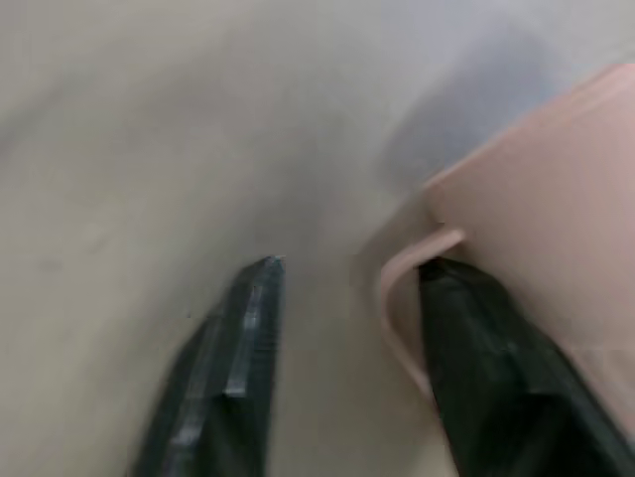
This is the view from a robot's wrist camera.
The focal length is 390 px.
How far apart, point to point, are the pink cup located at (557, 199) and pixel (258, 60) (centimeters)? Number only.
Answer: 9.2
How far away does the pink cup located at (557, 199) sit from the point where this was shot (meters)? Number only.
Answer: 0.070
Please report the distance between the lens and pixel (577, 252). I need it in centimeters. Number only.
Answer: 6.9
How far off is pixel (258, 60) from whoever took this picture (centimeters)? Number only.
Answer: 12.0
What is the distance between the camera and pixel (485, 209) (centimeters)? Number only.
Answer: 8.0
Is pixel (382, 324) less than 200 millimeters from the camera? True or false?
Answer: true
